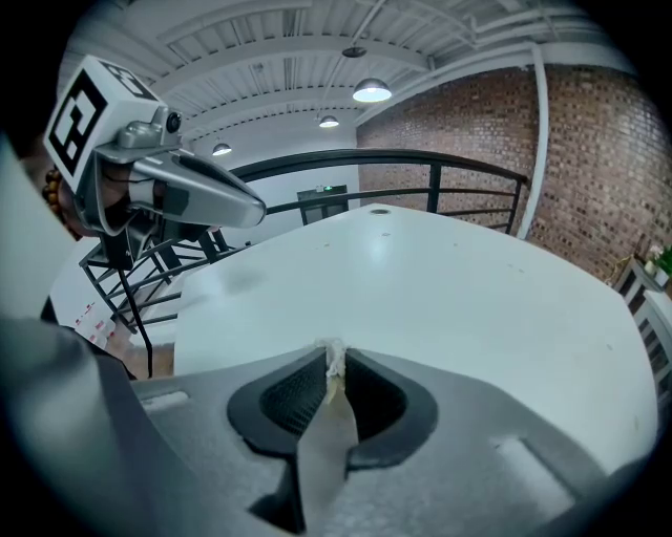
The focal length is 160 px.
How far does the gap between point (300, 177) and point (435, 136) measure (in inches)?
170.05

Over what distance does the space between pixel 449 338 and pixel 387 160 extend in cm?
88.9

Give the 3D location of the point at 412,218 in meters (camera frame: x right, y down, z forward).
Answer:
(0.189, -0.134, 0.363)

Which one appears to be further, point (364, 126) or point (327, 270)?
point (364, 126)

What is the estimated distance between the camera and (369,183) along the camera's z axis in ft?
15.890

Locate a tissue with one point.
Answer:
(334, 360)

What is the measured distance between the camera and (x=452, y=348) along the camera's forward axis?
106mm

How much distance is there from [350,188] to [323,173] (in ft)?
3.878

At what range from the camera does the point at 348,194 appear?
77.6 centimetres

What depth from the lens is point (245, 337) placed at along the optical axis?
0.139m

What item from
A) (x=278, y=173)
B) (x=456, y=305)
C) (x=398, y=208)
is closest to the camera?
(x=456, y=305)

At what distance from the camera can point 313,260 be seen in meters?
0.245

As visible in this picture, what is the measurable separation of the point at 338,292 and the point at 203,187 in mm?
157

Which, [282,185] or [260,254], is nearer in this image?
[260,254]

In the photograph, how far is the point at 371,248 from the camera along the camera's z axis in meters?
0.258

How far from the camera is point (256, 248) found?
31.9cm

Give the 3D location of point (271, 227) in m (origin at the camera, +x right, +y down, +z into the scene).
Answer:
(-2.214, -1.558, 5.121)

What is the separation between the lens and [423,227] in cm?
31.5
